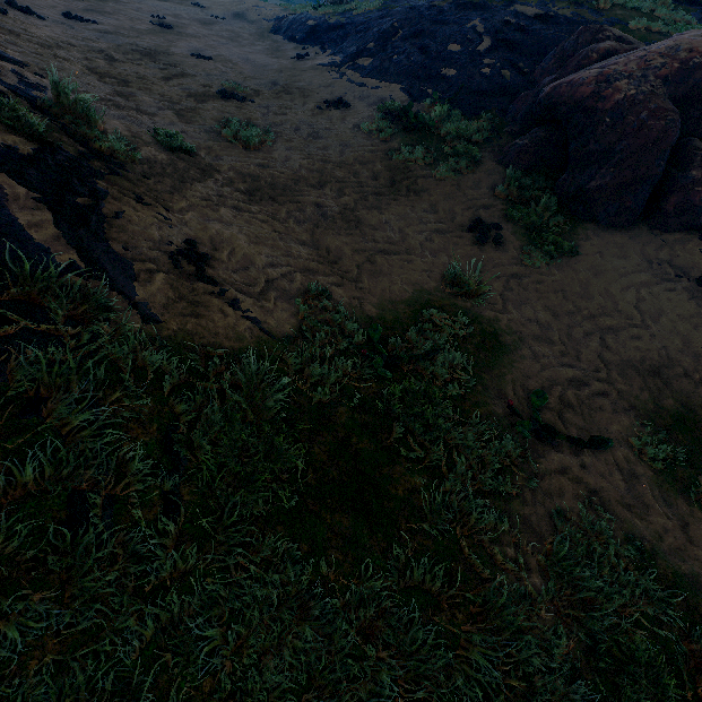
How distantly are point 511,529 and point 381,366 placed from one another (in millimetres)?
1500

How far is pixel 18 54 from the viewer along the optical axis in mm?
5617

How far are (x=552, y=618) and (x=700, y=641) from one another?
3.49ft

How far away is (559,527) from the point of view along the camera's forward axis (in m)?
2.58

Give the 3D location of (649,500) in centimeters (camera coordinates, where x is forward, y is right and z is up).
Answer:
(303, 253, -126)

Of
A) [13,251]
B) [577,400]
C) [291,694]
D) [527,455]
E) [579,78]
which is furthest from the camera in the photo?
[579,78]

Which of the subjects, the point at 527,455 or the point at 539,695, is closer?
the point at 539,695

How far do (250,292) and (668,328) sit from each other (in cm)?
542

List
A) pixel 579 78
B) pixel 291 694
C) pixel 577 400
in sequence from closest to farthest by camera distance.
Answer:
pixel 291 694 → pixel 577 400 → pixel 579 78

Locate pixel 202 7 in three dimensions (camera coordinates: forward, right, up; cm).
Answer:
(1693, -683, 1586)

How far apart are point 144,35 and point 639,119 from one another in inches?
507

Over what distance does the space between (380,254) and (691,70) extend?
20.1ft

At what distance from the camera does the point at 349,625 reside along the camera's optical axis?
1.63 metres

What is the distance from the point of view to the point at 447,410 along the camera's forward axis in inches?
119

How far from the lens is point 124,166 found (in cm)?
392

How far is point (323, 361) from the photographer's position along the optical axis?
2992 millimetres

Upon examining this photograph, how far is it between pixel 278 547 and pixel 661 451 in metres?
3.73

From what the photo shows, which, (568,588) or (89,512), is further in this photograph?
(568,588)

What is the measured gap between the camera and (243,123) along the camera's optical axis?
21.9 ft

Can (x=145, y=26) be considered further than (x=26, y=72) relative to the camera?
Yes

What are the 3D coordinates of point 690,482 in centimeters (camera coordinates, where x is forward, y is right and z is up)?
(326, 310, -120)

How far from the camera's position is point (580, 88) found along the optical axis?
6.42m

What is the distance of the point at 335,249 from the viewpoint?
4.72m
